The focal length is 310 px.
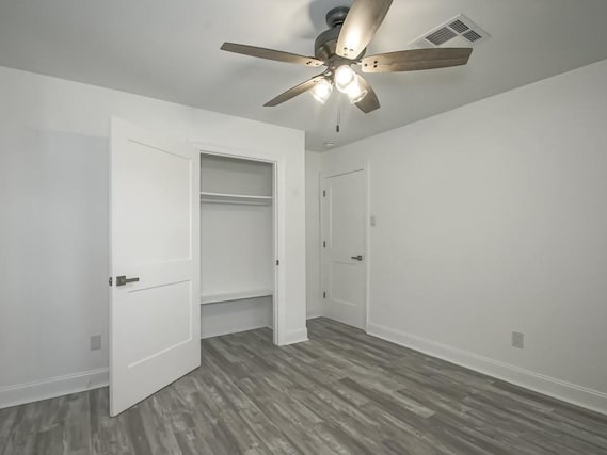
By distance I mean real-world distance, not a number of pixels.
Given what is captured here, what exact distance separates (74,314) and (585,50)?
424 centimetres

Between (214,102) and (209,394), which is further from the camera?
(214,102)

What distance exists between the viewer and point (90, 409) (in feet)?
7.34

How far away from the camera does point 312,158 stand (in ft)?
15.5

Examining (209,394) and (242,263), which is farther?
(242,263)

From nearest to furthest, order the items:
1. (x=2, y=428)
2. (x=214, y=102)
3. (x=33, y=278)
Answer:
(x=2, y=428) < (x=33, y=278) < (x=214, y=102)

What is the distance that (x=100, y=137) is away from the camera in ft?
8.56

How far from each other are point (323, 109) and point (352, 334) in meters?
2.70

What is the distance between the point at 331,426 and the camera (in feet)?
6.83

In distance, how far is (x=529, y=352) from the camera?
260 centimetres

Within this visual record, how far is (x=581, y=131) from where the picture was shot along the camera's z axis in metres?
2.37

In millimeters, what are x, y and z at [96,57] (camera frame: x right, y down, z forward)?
(-1462, -1205, 2160)

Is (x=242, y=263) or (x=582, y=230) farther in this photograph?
(x=242, y=263)

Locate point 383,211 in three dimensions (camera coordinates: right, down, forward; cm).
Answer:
(98, -20, 385)

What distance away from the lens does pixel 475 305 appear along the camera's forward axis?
297 cm

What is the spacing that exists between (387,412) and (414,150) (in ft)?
8.57

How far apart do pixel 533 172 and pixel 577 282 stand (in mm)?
916

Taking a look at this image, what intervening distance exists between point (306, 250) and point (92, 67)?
10.7 feet

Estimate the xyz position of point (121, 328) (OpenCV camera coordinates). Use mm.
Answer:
(-1309, 725, 2197)

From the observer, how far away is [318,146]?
4.44 meters

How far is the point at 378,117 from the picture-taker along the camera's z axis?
3.33 m

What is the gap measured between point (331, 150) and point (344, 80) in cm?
292

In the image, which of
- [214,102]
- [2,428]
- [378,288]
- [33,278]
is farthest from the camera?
[378,288]
